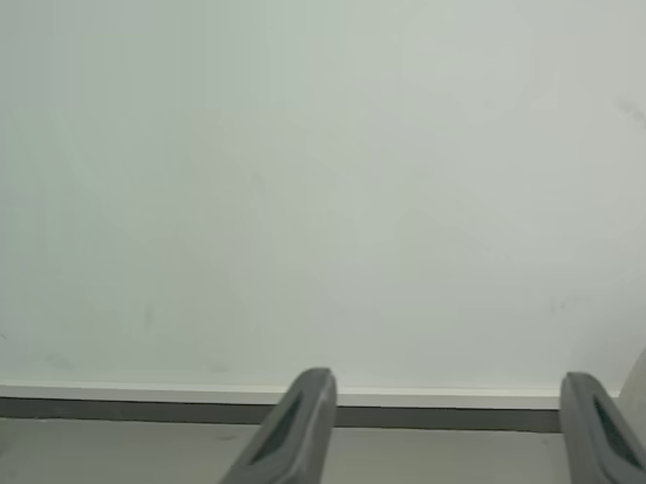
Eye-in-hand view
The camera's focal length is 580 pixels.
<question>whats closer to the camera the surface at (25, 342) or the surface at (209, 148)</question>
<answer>the surface at (209, 148)</answer>
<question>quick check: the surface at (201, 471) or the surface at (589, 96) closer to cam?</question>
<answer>the surface at (589, 96)</answer>
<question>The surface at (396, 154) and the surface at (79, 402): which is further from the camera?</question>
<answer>the surface at (79, 402)</answer>
